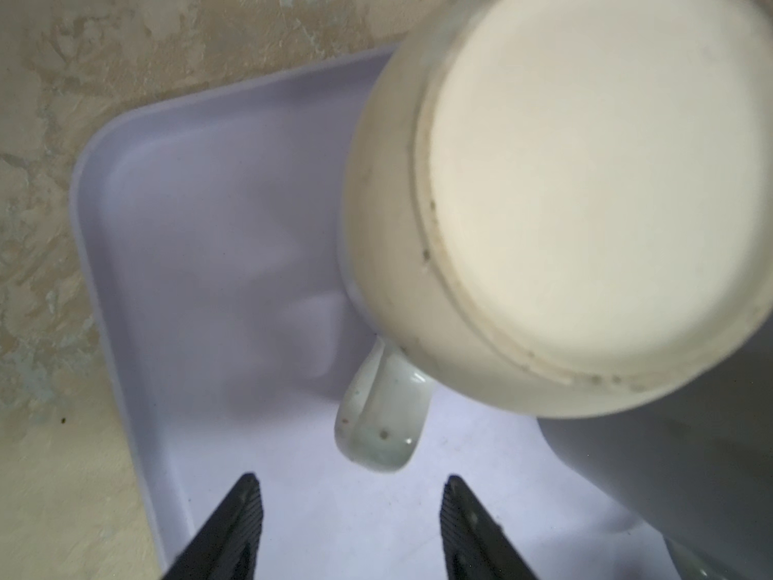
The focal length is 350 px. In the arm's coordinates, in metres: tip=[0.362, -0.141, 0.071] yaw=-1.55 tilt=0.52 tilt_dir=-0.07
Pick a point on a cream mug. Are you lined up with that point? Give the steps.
Cream mug: at (578, 176)
Going straight down, the gripper lands at: (345, 433)
Offset right in the picture ~ 0.034 m
Offset up in the picture ~ 0.066 m
Picture right, in the arm's axes = (cos(yaw), sin(yaw)) = (cos(-1.55), sin(-1.55)) = (0.021, -1.000)
Picture up, in the arm's axes = (-sin(yaw), cos(yaw)) = (1.000, 0.021)
Move = offset right * picture right + offset up * picture up = 0.034 * (0.021, -1.000) + 0.066 * (1.000, 0.021) = (0.067, -0.033) m
Goal = tip + move = (0.362, -0.141) + (0.067, -0.033) = (0.429, -0.174) m
Length of the move = sqrt(0.067**2 + (-0.033)**2) = 0.075 m
Lined up (within 0.02 m)? 0.075 >= 0.02, so no
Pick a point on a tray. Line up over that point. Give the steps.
Tray: at (204, 191)
Going straight down, the gripper lands at: (345, 433)
Offset right in the picture ~ -0.058 m
Offset up in the picture ~ 0.094 m
Picture right, in the arm's axes = (cos(yaw), sin(yaw)) = (cos(-1.55), sin(-1.55)) = (0.021, -1.000)
Picture up, in the arm's axes = (-sin(yaw), cos(yaw)) = (1.000, 0.021)
Move = offset right * picture right + offset up * picture up = -0.058 * (0.021, -1.000) + 0.094 * (1.000, 0.021) = (0.093, 0.060) m
Goal = tip + move = (0.362, -0.141) + (0.093, 0.060) = (0.455, -0.081) m
Length of the move = sqrt(0.093**2 + 0.060**2) = 0.111 m
Lined up to begin with (within 0.02 m)? 0.111 >= 0.02, so no
